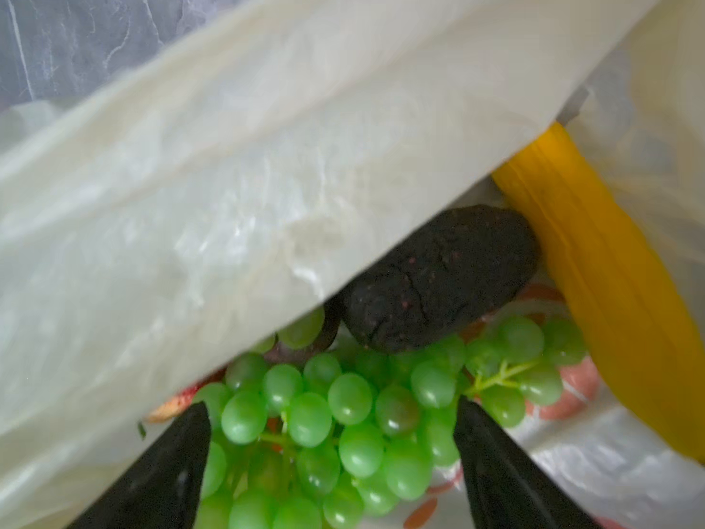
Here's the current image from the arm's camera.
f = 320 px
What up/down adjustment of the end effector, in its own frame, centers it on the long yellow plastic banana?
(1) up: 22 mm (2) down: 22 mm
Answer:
1
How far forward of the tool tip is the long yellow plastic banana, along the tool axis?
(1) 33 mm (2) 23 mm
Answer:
1
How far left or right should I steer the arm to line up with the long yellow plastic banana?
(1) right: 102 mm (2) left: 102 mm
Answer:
1
